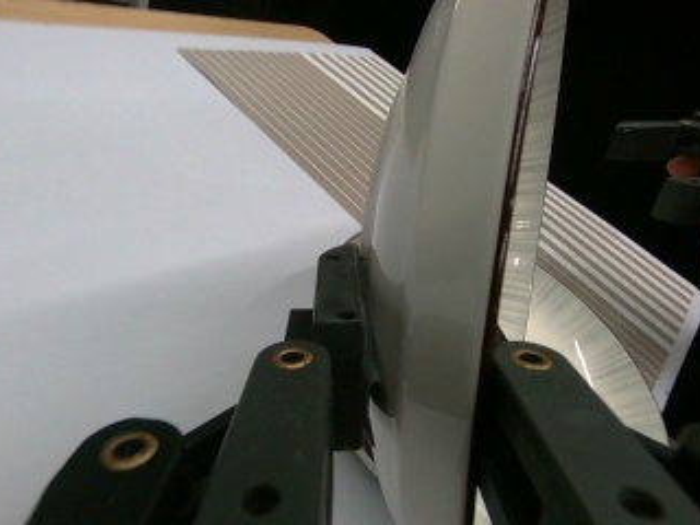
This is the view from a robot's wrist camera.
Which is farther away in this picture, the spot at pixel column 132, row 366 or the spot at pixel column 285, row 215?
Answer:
the spot at pixel column 285, row 215
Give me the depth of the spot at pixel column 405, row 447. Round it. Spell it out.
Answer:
eight centimetres
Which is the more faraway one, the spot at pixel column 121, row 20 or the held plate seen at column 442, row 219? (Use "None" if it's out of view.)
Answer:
the spot at pixel column 121, row 20
